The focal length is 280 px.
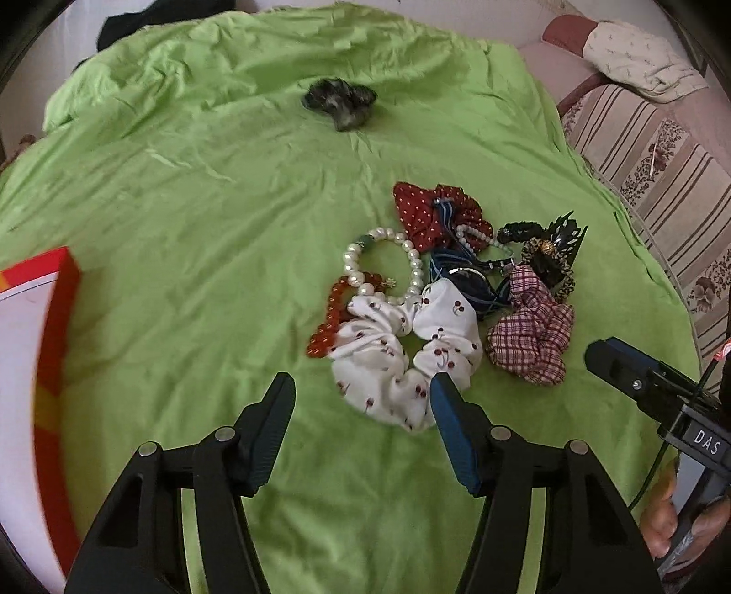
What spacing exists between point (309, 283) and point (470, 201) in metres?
0.179

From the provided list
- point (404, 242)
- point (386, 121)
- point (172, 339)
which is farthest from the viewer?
point (386, 121)

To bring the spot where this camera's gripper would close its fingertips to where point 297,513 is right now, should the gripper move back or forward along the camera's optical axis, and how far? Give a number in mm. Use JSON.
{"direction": "back", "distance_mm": 27}

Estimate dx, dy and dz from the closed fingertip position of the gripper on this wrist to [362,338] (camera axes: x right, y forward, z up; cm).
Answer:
(0.0, 1.3, 1.8)

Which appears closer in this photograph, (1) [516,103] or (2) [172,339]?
(2) [172,339]

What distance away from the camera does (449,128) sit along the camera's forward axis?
38.0 cm

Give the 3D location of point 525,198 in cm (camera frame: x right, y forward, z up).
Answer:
(21.7, 31.1, 14.4)

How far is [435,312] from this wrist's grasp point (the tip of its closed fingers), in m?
0.051

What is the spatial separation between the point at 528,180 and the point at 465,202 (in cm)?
20.2

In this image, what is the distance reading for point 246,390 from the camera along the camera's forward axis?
5.32 inches

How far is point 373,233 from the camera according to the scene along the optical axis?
0.672 feet

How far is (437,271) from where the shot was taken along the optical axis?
191mm

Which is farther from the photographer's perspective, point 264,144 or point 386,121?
point 386,121

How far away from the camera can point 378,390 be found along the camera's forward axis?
12.4 centimetres

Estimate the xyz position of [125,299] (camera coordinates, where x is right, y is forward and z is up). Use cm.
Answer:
(-16.2, 14.1, 0.4)

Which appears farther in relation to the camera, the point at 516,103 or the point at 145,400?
the point at 516,103

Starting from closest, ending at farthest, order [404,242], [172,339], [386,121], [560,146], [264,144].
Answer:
[172,339] → [404,242] → [264,144] → [386,121] → [560,146]

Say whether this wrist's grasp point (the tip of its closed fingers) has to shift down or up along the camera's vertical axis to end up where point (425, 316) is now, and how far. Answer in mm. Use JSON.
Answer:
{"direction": "up", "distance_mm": 29}

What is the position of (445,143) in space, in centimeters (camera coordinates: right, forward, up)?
(12.0, 35.0, 23.8)

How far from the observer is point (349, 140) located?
294mm

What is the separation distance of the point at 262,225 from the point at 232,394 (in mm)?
125

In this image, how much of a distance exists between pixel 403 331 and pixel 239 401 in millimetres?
99

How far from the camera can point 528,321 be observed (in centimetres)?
15.4

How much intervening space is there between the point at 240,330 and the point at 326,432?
0.247 ft

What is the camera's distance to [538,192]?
331 millimetres

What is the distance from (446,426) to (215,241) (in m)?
0.187

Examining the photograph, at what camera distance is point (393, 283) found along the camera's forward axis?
19.5cm
